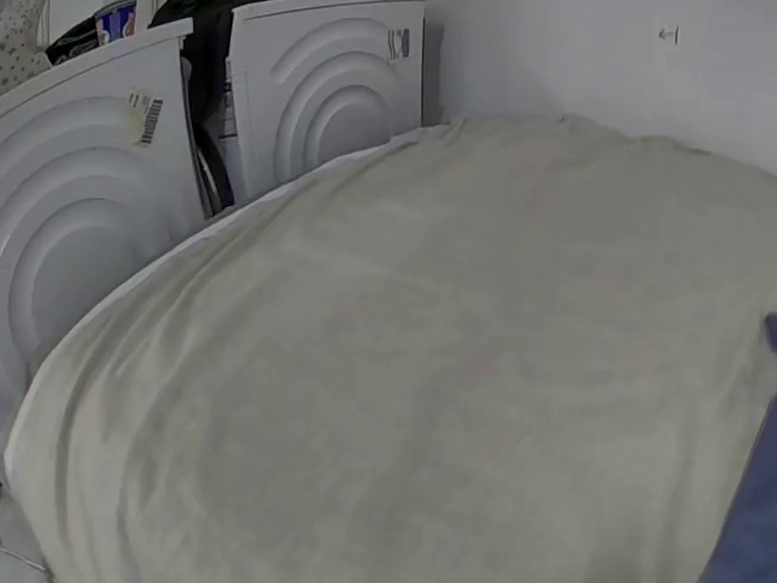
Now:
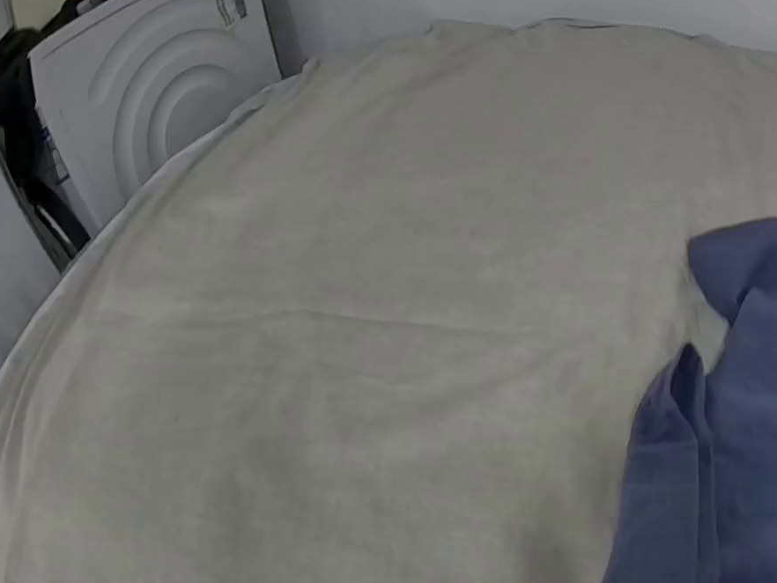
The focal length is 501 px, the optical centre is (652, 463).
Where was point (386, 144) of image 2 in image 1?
[541, 206]
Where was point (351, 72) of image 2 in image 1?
[496, 136]
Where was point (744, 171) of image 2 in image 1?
out of view
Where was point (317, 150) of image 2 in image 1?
[482, 193]
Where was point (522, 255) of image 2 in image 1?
[650, 308]
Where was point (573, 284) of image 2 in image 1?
[683, 332]
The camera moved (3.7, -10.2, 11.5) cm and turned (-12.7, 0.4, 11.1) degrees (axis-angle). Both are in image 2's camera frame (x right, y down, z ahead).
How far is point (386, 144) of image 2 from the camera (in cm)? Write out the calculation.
Match in image 1: (541, 206)
Lens distortion: too large to triangulate
Estimated depth: about 36.1 cm
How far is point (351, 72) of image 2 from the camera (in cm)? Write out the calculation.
Match in image 1: (496, 136)
Lens distortion: too large to triangulate
Estimated depth: about 51.9 cm
